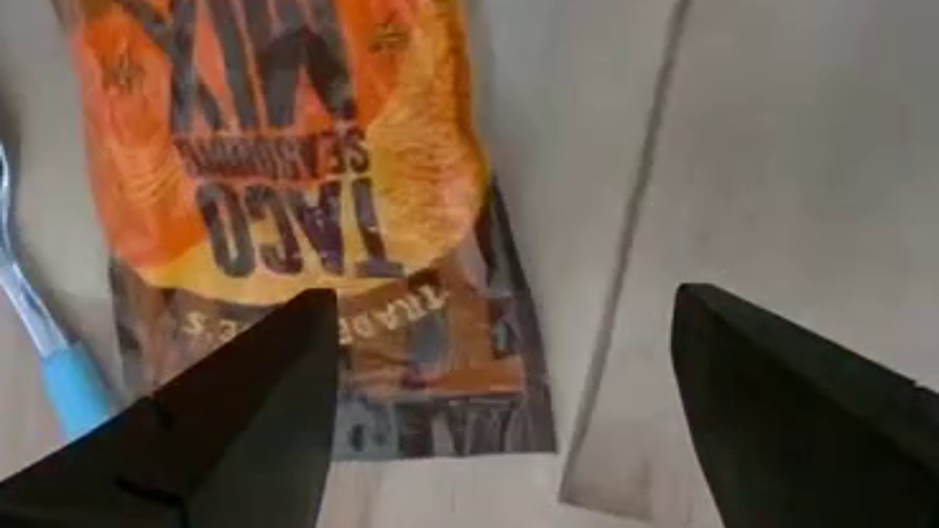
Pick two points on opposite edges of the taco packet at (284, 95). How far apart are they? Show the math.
Physical size ≈ 6.3 cm
Endpoints: (85, 136), (468, 59)
Size in pixels = √((468 - 85)² + (136 - 59)²) = 391 px
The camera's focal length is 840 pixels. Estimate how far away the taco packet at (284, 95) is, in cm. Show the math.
Depth = focal length · physical size / size in pixels = 840 · 6.3 / 391 = 13.5 cm
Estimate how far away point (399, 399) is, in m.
0.15
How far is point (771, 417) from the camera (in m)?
0.09
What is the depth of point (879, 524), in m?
0.07
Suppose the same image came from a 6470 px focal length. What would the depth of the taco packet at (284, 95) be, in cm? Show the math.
Depth = focal length · physical size / size in pixels = 6470 · 6.3 / 391 = 104.2 cm
